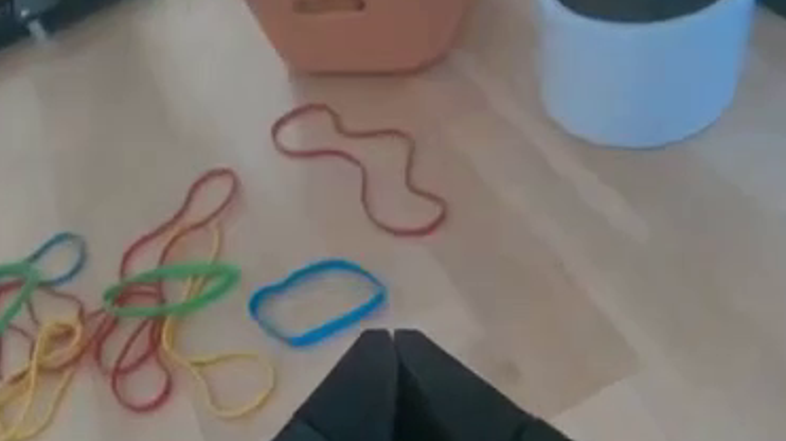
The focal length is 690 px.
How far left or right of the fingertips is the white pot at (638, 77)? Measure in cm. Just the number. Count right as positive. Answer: 13.8
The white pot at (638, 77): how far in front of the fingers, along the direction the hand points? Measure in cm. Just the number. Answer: 23.6
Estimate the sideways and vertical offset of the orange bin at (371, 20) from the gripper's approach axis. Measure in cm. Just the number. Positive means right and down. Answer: [1.7, -4.4]
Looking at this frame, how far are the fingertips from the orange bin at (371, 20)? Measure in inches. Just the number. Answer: 13.2
